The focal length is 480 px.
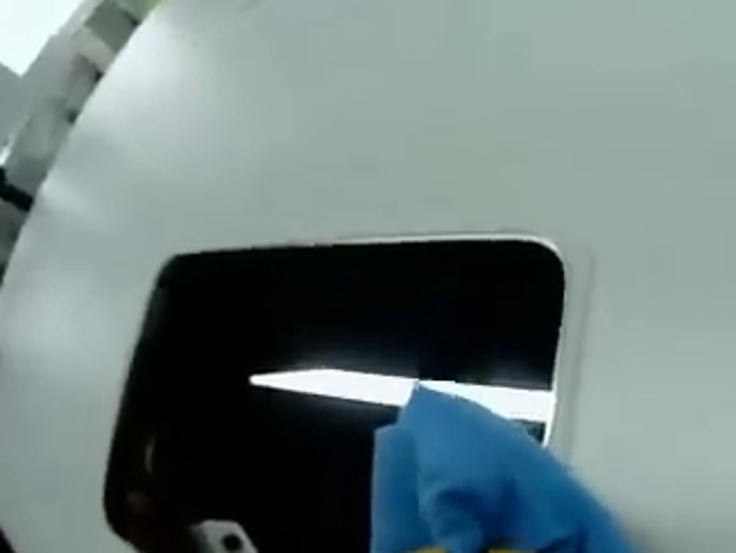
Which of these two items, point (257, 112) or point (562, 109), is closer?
point (562, 109)

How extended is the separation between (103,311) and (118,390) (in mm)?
78

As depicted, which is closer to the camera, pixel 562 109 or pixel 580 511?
pixel 580 511

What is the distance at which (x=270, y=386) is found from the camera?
0.185m

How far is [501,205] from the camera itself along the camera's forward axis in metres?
0.169

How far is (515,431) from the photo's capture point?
120 mm

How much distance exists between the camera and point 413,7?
0.871 feet

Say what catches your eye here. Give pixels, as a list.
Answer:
- dark mirror [304,393]

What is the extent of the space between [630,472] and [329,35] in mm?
309

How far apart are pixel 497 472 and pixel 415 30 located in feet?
0.783

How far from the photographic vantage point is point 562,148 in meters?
0.166

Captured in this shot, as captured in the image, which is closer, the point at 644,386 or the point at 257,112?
the point at 644,386

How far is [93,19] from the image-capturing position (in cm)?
356.6

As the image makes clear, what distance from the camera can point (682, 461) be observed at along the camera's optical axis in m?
0.103

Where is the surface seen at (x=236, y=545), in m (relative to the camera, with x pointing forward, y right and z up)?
(0.164, -0.056, -0.103)

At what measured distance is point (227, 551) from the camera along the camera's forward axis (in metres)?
0.165

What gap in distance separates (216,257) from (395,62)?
0.460 feet

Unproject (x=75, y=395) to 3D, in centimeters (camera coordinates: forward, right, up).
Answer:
(29.4, -21.6, -7.7)
